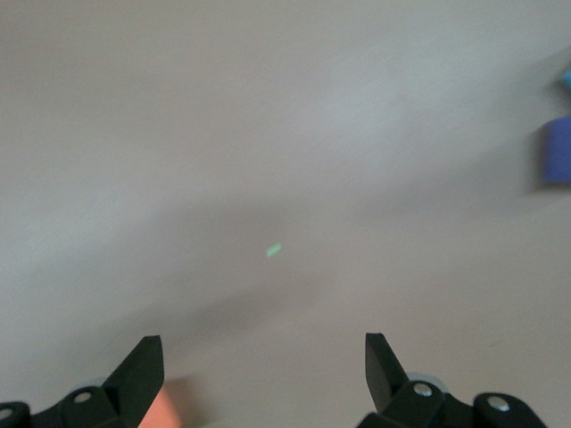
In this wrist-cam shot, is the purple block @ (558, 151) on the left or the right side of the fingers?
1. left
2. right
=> 2
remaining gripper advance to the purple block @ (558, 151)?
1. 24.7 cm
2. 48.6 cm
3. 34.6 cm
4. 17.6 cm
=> 4
